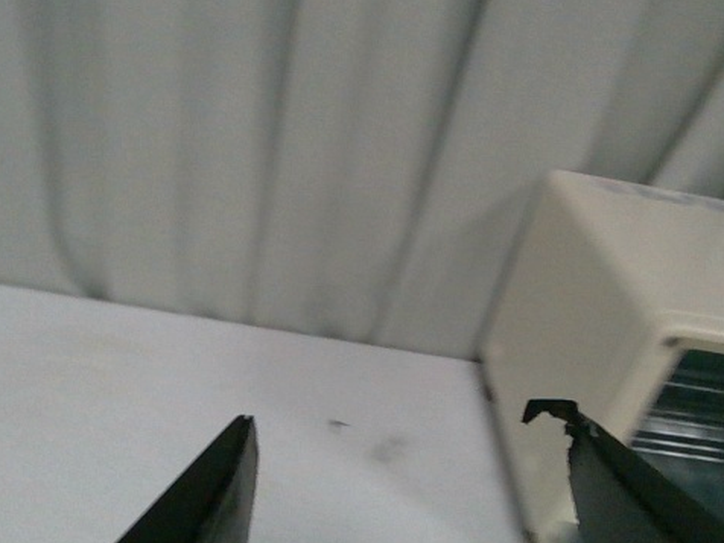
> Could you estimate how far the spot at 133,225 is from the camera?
about 48.2 cm
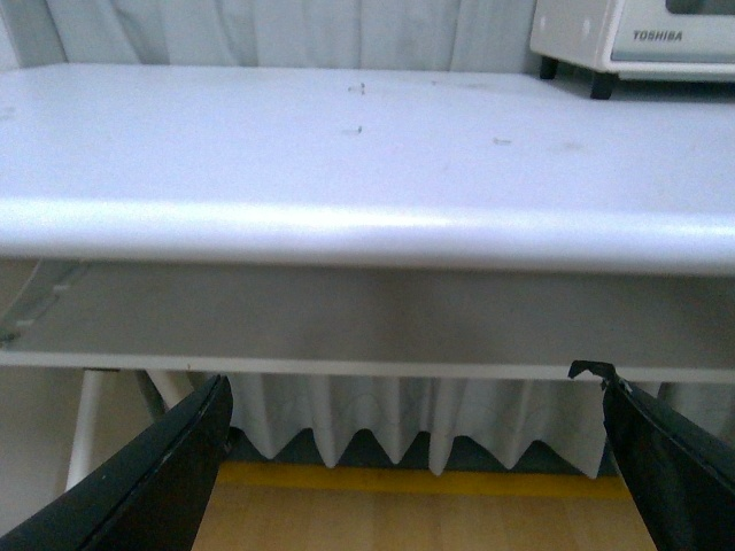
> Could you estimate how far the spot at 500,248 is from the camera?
about 22.0 cm
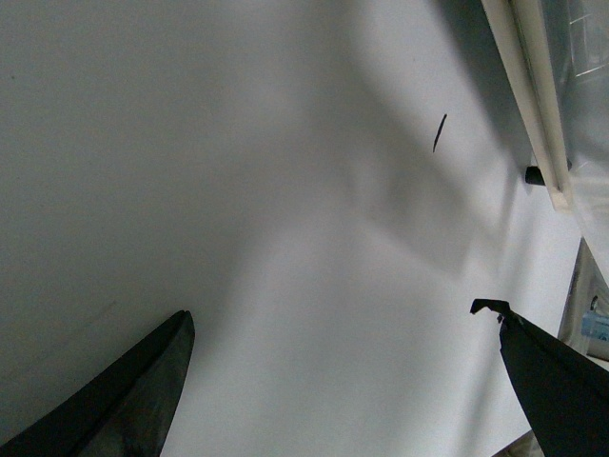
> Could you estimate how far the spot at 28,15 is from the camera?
about 6.7 cm
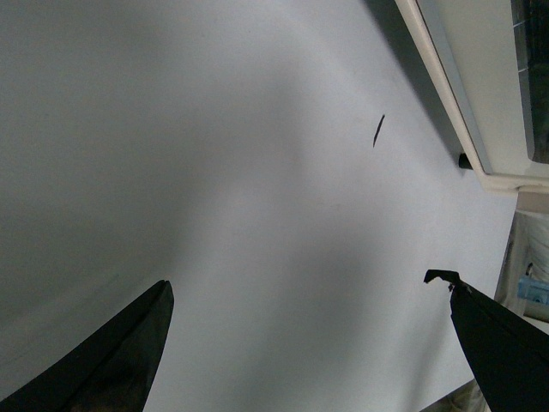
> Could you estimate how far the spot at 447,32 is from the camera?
about 15.5 cm
